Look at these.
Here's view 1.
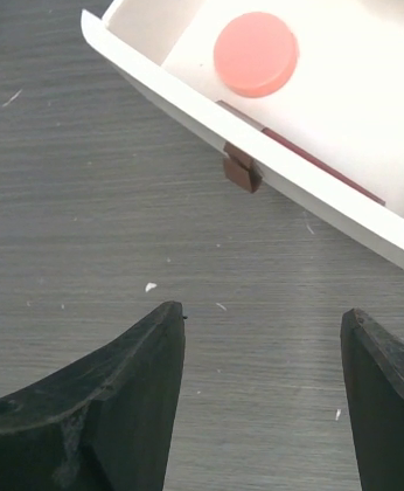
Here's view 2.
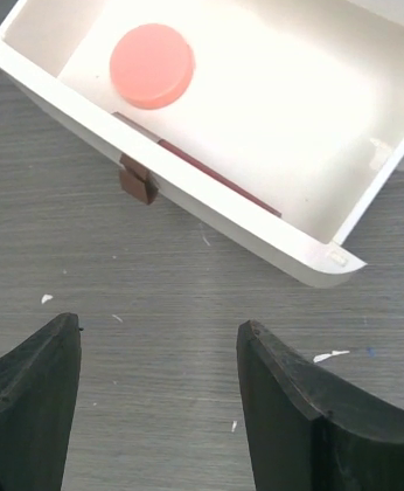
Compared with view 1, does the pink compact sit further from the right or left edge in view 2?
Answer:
right
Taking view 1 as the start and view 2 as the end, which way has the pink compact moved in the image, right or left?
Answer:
left
